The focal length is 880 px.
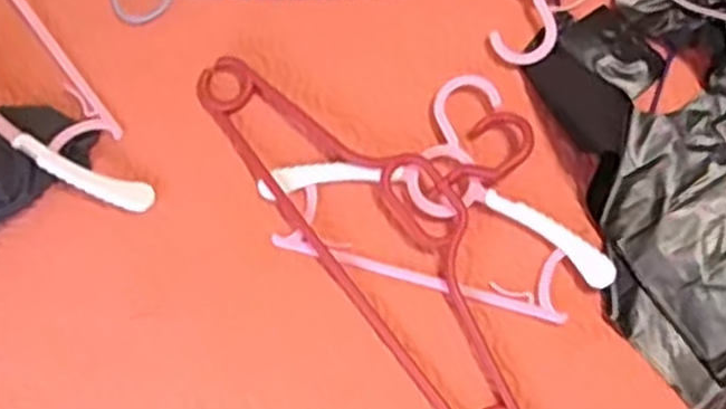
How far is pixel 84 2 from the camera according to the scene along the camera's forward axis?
0.76 meters

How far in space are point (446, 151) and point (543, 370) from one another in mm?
189

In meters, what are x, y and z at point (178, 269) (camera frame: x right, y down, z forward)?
(-0.144, 0.051, 0.696)

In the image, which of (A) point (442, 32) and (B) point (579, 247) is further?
(A) point (442, 32)

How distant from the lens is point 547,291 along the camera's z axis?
672 millimetres

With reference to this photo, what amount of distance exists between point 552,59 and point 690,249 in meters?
0.19

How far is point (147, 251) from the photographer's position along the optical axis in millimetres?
700

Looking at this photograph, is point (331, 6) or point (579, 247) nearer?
point (579, 247)

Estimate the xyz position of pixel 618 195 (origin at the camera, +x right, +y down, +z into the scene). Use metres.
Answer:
(0.203, -0.008, 0.688)

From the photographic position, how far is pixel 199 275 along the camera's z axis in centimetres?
69.5

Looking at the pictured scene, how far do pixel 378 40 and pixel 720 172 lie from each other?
302 mm

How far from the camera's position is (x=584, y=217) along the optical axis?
2.258 ft

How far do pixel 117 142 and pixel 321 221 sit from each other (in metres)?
0.18

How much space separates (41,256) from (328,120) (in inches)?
9.87

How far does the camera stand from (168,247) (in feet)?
2.30

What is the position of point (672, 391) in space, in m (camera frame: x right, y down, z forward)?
(0.237, 0.143, 0.656)

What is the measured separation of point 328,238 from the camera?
27.58 inches

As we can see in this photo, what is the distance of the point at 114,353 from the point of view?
26.86 inches

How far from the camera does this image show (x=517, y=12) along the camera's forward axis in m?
0.74

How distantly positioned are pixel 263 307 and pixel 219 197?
95 mm
